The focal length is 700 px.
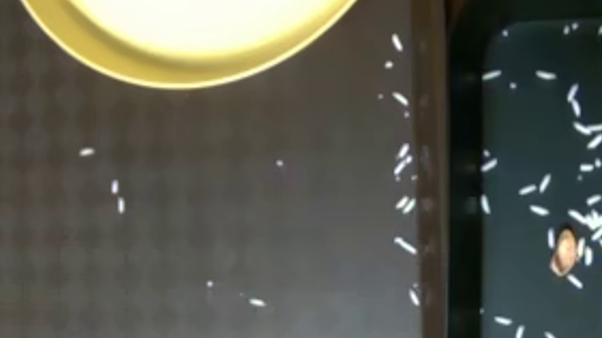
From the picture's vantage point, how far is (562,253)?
9.83 inches

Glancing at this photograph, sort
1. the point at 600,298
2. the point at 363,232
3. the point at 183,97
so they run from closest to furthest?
the point at 600,298
the point at 363,232
the point at 183,97

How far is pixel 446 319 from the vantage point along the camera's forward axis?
251 mm

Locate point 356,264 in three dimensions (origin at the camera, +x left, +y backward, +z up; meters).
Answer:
(-0.022, -0.272, -0.037)

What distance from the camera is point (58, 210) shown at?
31.3 cm

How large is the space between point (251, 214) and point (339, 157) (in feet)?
0.143

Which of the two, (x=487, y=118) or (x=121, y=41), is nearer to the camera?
(x=487, y=118)

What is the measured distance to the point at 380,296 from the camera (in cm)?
27.0

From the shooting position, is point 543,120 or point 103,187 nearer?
point 543,120

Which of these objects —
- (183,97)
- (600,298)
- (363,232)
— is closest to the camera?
(600,298)

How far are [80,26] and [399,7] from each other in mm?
137

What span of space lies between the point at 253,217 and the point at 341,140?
0.048 m

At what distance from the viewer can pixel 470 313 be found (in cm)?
25.9

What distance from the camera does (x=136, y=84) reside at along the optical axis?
0.988 ft

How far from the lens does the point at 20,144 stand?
0.319 meters

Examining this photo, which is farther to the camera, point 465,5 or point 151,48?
point 151,48

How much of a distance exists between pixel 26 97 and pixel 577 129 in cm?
23.5

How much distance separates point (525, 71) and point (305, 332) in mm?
132

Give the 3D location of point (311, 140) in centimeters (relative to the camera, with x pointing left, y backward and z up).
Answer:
(-0.5, -27.8, 1.2)

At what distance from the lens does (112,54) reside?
0.963 feet

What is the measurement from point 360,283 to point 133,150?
11.3 centimetres

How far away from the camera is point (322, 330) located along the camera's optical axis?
0.908 ft

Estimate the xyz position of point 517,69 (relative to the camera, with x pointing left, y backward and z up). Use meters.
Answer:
(-0.081, -0.255, 0.037)
